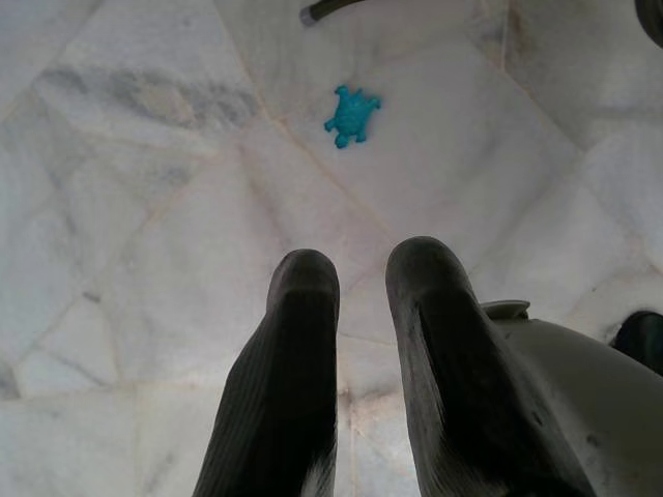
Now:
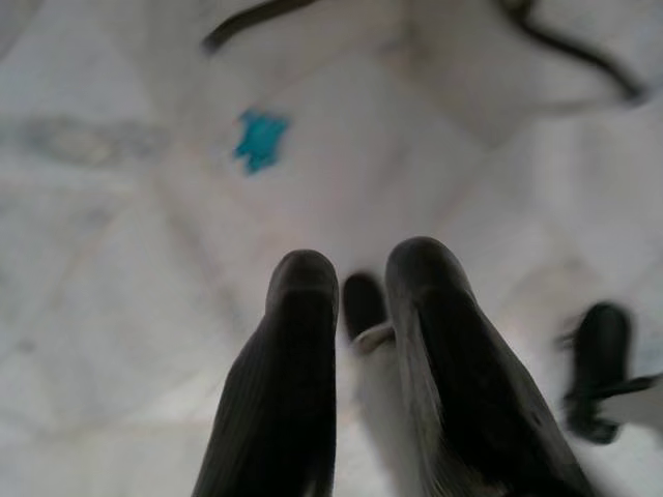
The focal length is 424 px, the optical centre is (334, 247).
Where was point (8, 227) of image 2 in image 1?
[84, 177]
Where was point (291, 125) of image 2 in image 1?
[383, 104]
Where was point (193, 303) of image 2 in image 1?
[266, 270]
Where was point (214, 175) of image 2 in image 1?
[302, 146]
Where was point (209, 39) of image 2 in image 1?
[308, 12]
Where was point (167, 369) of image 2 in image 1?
[232, 332]
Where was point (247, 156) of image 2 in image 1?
[336, 131]
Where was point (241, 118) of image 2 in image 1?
[334, 92]
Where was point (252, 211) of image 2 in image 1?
[336, 186]
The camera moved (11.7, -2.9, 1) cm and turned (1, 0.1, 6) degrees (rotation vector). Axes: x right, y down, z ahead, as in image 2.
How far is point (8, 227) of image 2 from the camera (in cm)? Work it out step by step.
Match in image 1: (84, 177)
Lens distortion: small
With the camera's turn undone = (84, 177) rotated by (-1, -0.1, -6) degrees = (78, 211)
Parallax in x = 78 - 8 = 70 px
Pixels from centre = 78 - 334 = -256 px
Depth = (focal length * move right - pixels from centre * move ahead) / parallax = (424 * 11.7 - (-256) * 1) / 70 = (4960.8 - (-256)) / 70 = 5216.8 / 70 = 74.5 cm
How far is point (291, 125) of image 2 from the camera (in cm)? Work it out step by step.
Match in image 1: (383, 104)
Lens distortion: small
With the camera's turn undone = (383, 104) rotated by (-1, -0.1, -6) degrees = (367, 108)
Parallax in x = 367 - 291 = 76 px
Pixels from centre = 367 - 334 = 33 px
Depth = (focal length * move right - pixels from centre * move ahead) / parallax = (424 * 11.7 - 33 * 1) / 76 = (4960.8 - 33) / 76 = 4927.8 / 76 = 64.8 cm
